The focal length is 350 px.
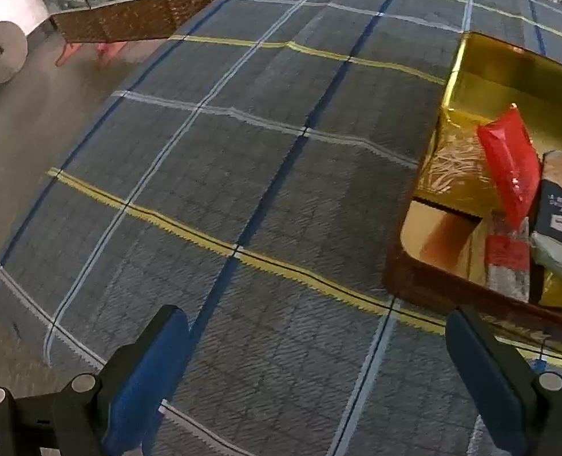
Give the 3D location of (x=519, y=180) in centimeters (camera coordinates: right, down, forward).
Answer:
(13.3, -2.6, 16.4)

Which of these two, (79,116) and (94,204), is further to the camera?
(79,116)

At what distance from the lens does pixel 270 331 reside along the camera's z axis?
197 mm

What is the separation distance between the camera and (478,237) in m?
0.185

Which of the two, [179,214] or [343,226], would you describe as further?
[179,214]

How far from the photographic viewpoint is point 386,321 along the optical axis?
7.52 inches

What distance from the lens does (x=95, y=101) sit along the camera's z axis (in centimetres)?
141.5

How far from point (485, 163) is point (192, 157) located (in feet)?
0.746

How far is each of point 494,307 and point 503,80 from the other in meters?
0.234

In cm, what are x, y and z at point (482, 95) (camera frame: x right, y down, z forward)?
(18.0, -12.0, 26.4)

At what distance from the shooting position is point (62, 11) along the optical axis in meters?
1.395

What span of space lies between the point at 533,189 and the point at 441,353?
0.372ft

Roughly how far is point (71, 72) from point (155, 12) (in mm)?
727

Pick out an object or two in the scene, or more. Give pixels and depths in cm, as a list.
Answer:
- tabletop (216, 144): 27.4 cm

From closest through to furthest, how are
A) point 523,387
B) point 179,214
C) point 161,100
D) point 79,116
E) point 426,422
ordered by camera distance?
1. point 523,387
2. point 426,422
3. point 179,214
4. point 161,100
5. point 79,116

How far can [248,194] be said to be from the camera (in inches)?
9.68

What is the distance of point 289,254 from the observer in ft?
0.717

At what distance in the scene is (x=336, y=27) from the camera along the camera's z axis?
0.341m
